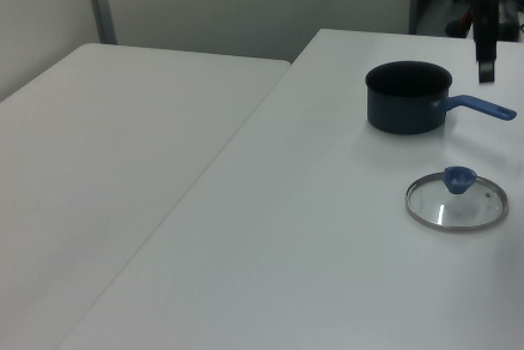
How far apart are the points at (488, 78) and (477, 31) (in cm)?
7.9
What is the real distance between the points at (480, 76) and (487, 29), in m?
0.081
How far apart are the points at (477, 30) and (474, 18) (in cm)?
5.0
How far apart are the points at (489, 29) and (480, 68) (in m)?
0.071
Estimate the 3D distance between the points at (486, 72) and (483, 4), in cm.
9.4
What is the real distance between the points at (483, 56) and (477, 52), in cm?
1.2
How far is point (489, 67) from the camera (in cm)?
102.6
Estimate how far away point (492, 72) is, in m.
1.037
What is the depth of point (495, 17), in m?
1.017
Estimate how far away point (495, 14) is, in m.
1.017
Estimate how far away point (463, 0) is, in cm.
100.7
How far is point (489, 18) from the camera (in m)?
0.998
